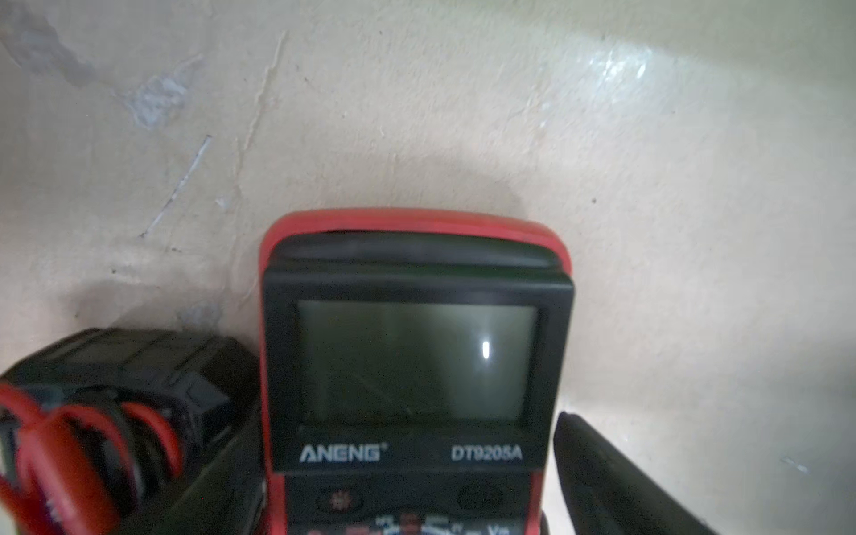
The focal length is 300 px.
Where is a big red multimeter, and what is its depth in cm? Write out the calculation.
Location: (417, 305)
Edges: (261, 371), (559, 371)
Size in pixels = 559 − 261 = 298 px
Physical size ≈ 7.7 cm
Depth = focal length × physical size / size in pixels = 300 × 7.7 / 298 = 7.8 cm
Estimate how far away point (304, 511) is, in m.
0.08
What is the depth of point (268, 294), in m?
0.07
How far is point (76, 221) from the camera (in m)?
0.10
